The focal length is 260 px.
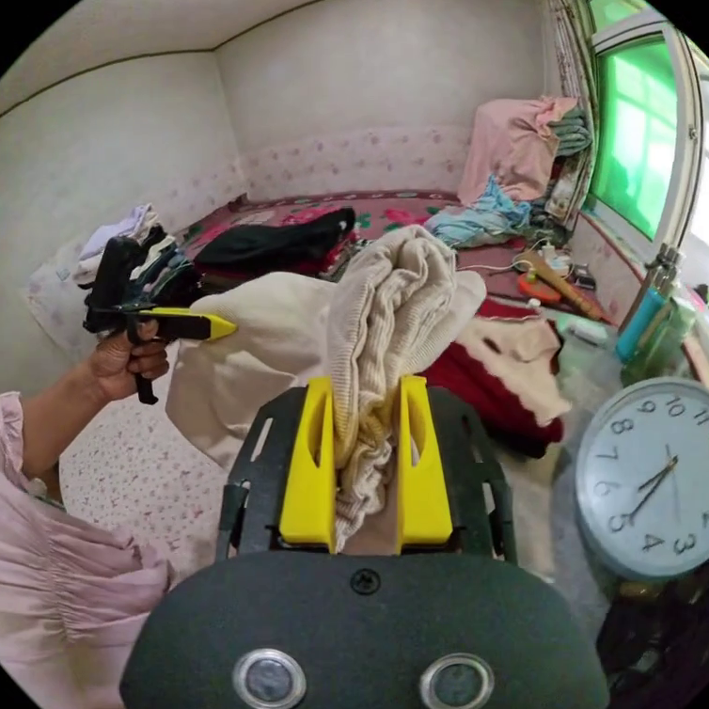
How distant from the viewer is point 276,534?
5.8cm

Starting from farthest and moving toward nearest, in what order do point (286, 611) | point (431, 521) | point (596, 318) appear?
1. point (596, 318)
2. point (431, 521)
3. point (286, 611)

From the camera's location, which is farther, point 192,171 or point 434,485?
point 192,171

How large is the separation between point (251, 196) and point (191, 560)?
3.209 metres

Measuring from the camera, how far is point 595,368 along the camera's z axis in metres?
0.415

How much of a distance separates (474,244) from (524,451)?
1.022 metres

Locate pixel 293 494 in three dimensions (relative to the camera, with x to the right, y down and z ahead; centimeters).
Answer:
(-1.7, 3.9, 6.7)

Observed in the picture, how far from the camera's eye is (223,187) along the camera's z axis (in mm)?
2242

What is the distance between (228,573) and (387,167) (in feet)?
8.482

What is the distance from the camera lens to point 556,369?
15.82 inches

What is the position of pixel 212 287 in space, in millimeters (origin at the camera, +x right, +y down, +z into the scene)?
(-339, -165, 572)

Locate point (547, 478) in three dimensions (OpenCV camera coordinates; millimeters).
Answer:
(290, 178, 301)

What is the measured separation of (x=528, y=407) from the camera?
303 millimetres

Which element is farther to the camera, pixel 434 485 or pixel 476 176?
pixel 476 176

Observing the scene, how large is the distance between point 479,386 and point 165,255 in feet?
3.235

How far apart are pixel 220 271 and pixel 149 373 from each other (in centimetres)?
35.5

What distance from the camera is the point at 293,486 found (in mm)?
69

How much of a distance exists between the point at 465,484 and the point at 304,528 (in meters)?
0.047

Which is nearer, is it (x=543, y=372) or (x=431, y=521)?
(x=431, y=521)

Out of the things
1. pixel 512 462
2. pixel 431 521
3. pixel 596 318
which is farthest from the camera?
pixel 596 318

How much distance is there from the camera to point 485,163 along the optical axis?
121.3 centimetres

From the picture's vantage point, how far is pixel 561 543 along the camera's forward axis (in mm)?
230

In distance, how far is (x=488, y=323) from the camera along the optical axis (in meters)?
0.396
